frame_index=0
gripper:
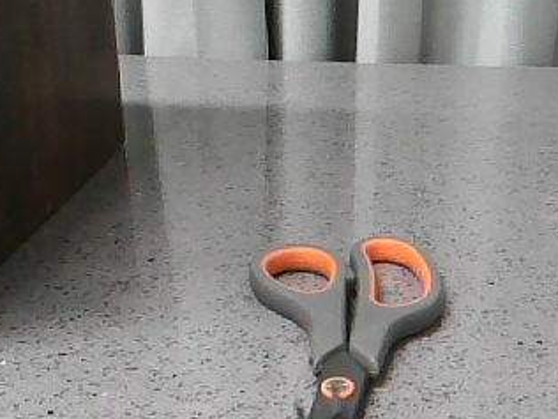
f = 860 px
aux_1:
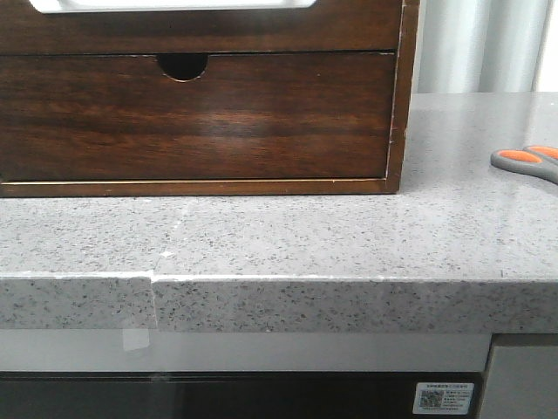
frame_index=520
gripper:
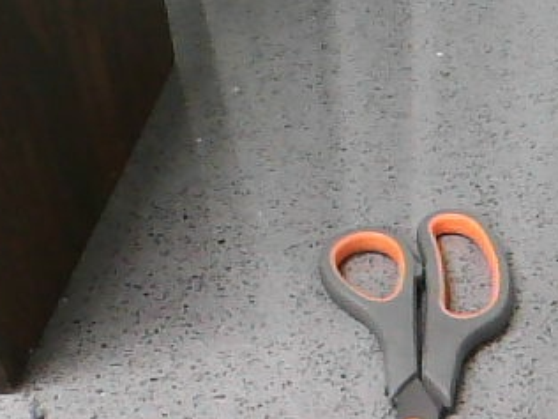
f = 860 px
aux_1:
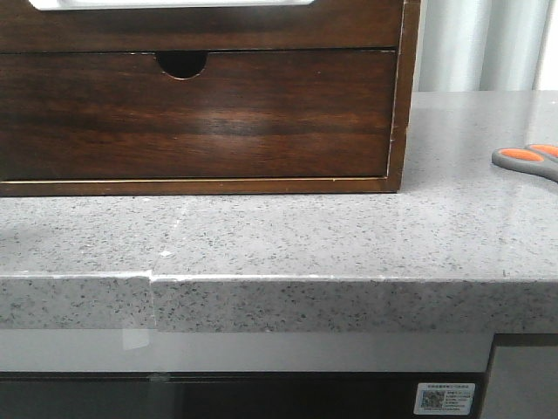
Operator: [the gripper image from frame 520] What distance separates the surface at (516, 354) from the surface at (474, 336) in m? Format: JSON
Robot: {"answer_m": 0.018}
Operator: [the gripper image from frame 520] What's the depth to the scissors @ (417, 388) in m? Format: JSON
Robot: {"answer_m": 0.302}
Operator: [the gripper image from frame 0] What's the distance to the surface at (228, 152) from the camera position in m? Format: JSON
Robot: {"answer_m": 0.523}
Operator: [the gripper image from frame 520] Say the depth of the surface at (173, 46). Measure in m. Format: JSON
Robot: {"answer_m": 0.534}
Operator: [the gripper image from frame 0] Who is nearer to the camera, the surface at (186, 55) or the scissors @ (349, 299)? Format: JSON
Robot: {"answer": "scissors @ (349, 299)"}
